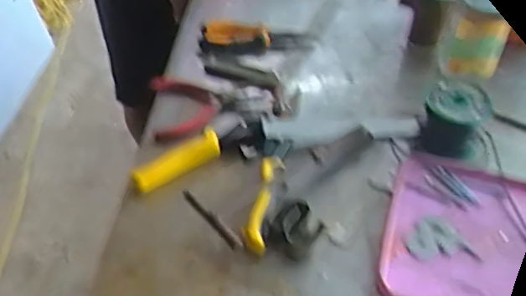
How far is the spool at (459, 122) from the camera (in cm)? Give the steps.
Opposite edges: (455, 80), (455, 157)
True size: about 8.6 cm
Apparent size = 157 - 80 = 77 px
Focal length: about 550 px
Distance = focal length * true size / apparent size = 550 * 8.6 / 77 = 61.4 cm
